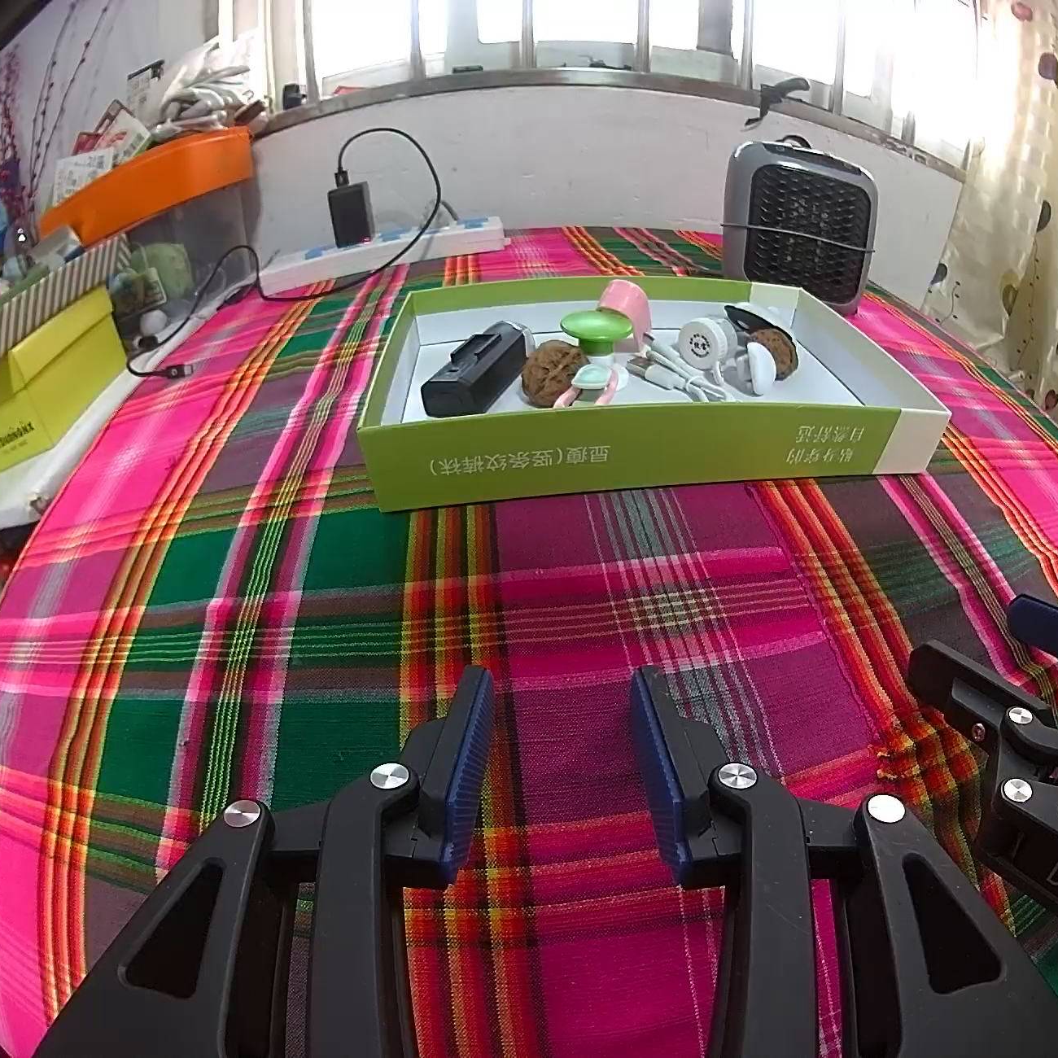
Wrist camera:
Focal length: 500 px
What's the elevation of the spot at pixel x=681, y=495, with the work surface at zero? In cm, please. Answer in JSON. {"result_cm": 0.0}
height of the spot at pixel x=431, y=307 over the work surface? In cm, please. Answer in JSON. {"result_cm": 2.5}
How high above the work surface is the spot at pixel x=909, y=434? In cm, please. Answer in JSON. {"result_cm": 2.6}
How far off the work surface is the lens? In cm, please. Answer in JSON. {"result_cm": 12.0}
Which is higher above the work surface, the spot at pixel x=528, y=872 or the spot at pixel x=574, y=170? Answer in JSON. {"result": "spot at pixel x=574, y=170"}
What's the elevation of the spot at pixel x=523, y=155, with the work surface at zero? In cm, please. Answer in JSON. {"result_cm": 9.3}
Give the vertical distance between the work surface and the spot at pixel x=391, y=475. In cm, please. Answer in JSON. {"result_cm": 1.8}
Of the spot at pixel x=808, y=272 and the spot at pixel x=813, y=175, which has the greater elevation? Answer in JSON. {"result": "spot at pixel x=813, y=175"}
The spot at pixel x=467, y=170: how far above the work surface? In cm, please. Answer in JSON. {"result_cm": 7.7}
